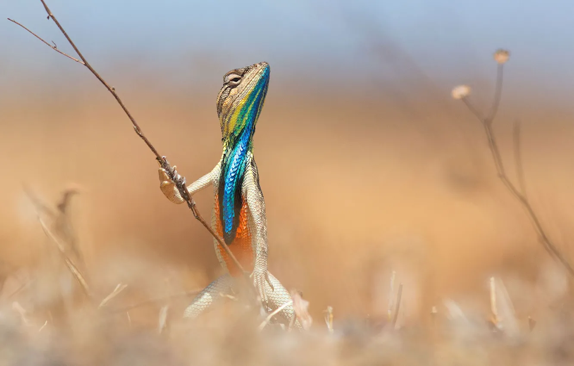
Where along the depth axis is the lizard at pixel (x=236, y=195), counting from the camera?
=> 7.8 inches.
